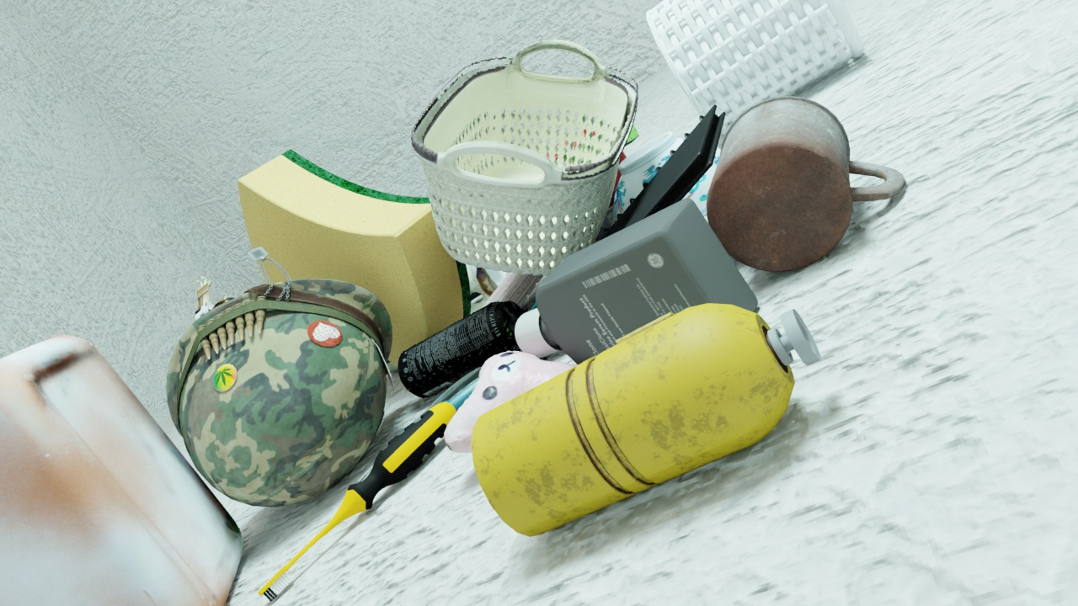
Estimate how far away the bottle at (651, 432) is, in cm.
37.2
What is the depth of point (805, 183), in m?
0.465
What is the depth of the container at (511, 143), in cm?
72.6
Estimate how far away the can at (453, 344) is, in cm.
73.9
